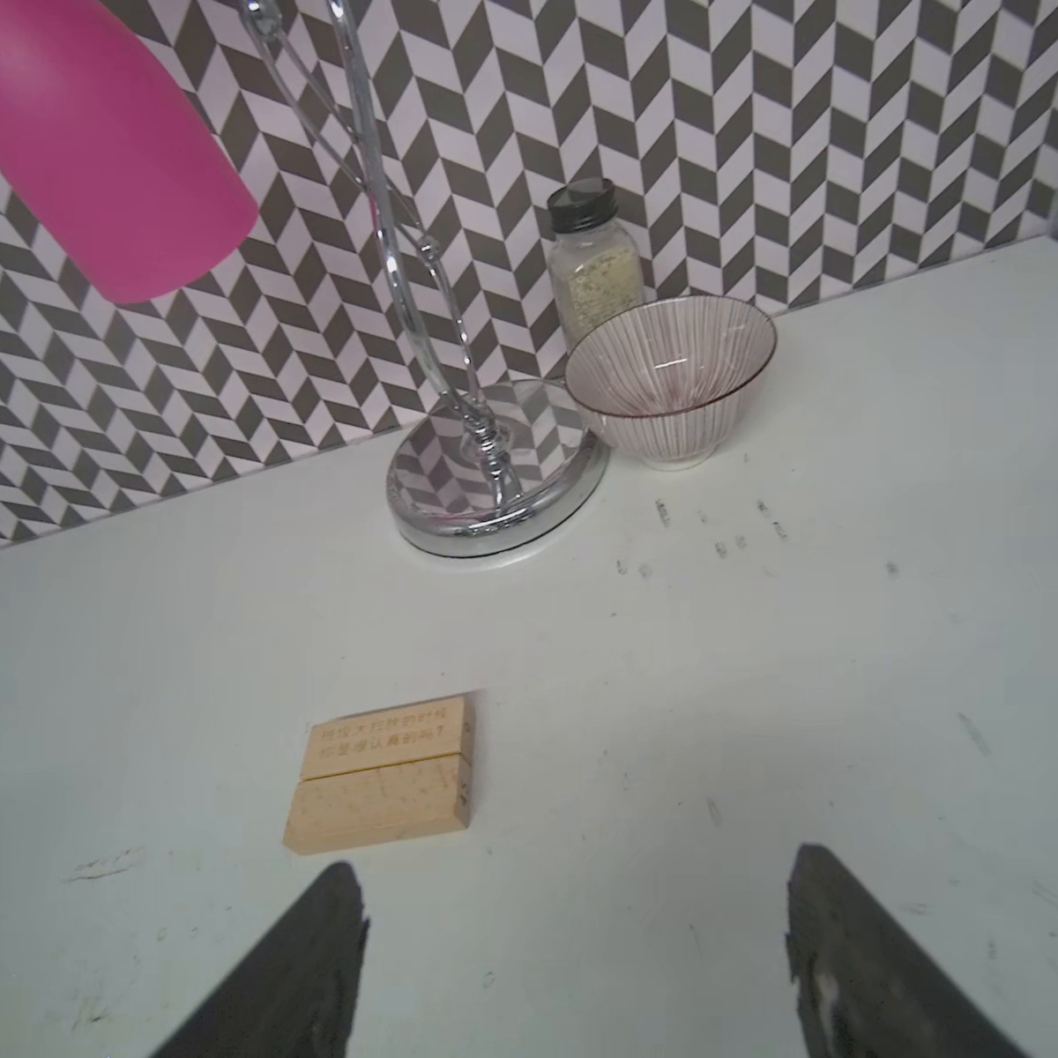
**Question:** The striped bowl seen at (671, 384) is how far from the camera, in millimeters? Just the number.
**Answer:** 369

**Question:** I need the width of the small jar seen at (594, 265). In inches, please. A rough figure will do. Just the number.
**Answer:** 2

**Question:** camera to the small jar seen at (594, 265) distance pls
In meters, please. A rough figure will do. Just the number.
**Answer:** 0.36

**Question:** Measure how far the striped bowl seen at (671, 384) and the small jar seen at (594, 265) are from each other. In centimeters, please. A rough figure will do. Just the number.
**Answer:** 8

